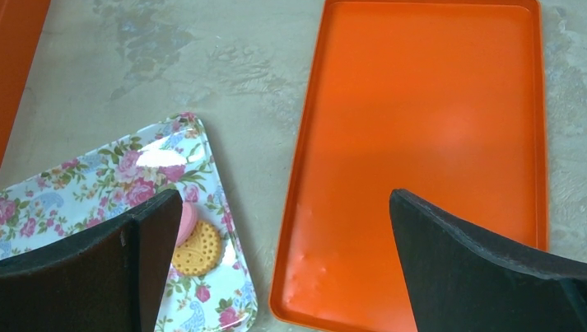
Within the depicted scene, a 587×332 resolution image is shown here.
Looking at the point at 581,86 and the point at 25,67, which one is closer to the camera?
the point at 581,86

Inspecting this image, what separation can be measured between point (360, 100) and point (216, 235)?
0.591 feet

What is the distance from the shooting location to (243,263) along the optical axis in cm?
29.8

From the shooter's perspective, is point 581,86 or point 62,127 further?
point 62,127

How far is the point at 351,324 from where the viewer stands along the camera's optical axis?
283mm

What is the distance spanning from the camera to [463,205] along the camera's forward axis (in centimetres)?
29.5

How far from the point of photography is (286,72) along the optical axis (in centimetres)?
36.4

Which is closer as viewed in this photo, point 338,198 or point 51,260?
point 51,260

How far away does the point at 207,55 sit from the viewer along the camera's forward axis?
38.8cm

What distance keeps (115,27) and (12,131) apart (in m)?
0.169

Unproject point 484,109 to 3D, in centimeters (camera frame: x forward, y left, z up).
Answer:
(31.6, -16.9, 5.0)

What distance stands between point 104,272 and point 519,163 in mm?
316

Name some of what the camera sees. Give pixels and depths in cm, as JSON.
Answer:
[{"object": "flat orange lid", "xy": [426, 138], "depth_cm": 31.7}, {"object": "flowered tray", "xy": [97, 180], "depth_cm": 35.9}]

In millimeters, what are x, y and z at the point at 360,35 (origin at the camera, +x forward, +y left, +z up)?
(360, -67, 132)

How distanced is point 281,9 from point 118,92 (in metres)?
0.203

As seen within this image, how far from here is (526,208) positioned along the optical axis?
28.6 centimetres

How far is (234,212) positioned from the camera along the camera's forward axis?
328 millimetres

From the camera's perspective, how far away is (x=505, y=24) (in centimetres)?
33.6
